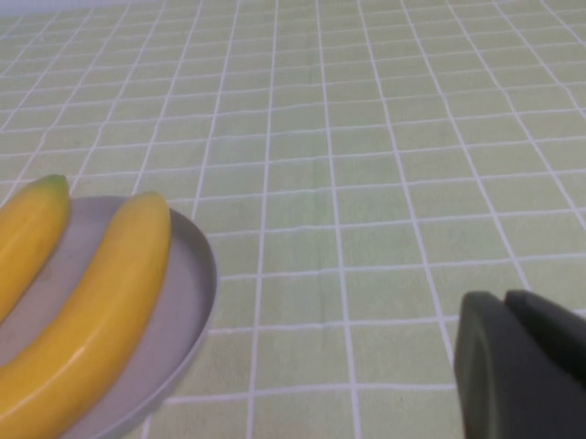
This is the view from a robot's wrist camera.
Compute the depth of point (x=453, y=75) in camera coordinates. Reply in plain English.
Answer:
The camera is separated from point (x=453, y=75) by 0.489 metres.
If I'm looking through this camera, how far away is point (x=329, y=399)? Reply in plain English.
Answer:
Along the camera's viewing axis, point (x=329, y=399) is 0.262 metres out.
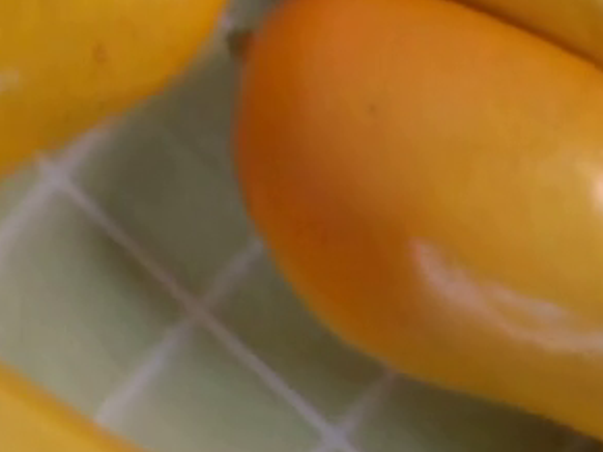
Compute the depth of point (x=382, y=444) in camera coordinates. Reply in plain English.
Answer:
The camera is separated from point (x=382, y=444) by 0.273 metres.
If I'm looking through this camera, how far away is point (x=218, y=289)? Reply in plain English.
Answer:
Along the camera's viewing axis, point (x=218, y=289) is 0.270 metres out.
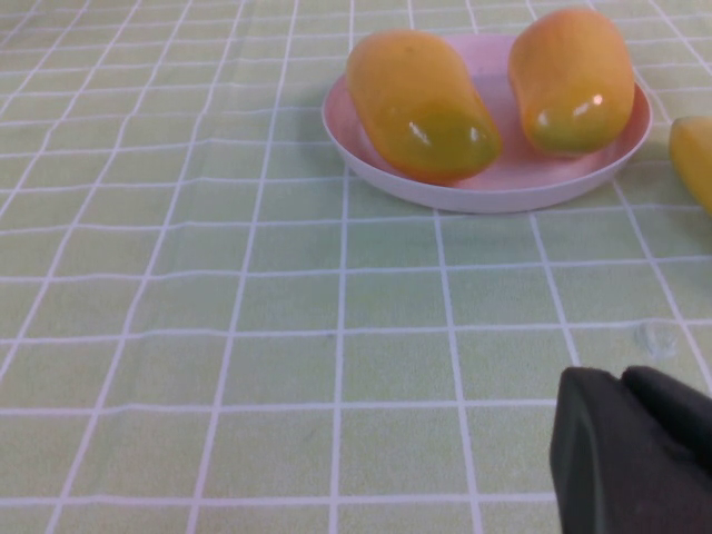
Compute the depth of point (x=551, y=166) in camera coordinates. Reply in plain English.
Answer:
The camera is separated from point (x=551, y=166) by 0.375 metres.
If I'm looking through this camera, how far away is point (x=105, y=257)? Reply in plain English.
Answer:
Along the camera's viewing axis, point (x=105, y=257) is 0.345 metres out.
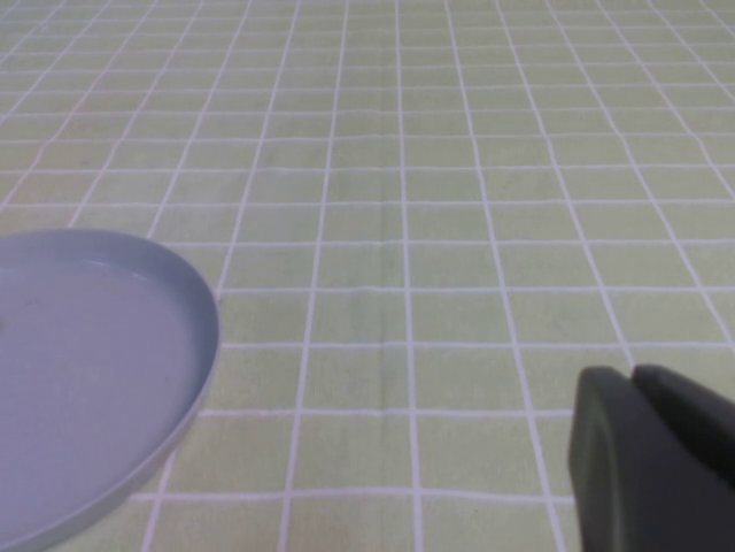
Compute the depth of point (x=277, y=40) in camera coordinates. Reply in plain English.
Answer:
The camera is separated from point (x=277, y=40) by 0.602 metres.
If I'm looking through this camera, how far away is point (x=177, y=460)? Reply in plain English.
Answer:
Along the camera's viewing axis, point (x=177, y=460) is 0.278 metres out.
